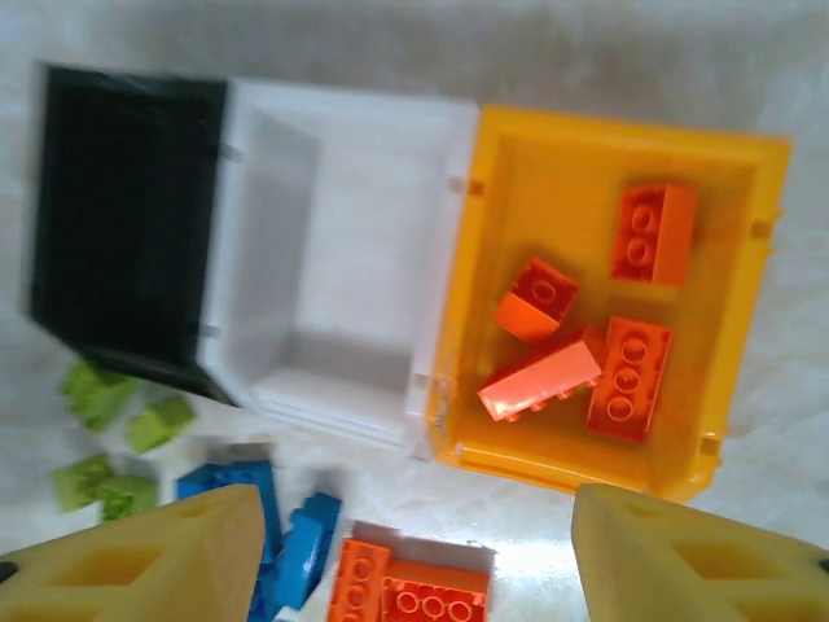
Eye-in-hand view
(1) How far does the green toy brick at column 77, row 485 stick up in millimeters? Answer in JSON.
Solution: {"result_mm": 32}
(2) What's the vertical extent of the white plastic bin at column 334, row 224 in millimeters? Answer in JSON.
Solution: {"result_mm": 78}
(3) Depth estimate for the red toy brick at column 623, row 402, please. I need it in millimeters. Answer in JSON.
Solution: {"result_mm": 274}
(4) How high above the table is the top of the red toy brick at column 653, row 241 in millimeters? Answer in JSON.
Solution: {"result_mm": 33}
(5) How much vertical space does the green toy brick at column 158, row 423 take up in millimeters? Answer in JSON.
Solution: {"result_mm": 31}
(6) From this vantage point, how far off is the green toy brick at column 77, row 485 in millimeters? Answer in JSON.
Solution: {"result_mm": 356}
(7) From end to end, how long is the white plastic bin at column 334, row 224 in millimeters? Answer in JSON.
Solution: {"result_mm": 177}
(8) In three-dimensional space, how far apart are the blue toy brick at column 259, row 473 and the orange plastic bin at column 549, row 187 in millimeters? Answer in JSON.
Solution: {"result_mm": 254}
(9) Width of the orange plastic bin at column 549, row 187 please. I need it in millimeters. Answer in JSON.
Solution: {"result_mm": 121}
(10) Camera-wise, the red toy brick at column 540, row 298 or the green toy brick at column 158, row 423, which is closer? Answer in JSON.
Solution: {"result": "red toy brick"}
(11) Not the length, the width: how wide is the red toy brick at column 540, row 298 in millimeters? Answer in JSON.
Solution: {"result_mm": 31}
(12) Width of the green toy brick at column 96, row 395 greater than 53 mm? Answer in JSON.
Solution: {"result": false}
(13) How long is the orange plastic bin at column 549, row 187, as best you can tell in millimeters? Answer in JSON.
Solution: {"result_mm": 176}
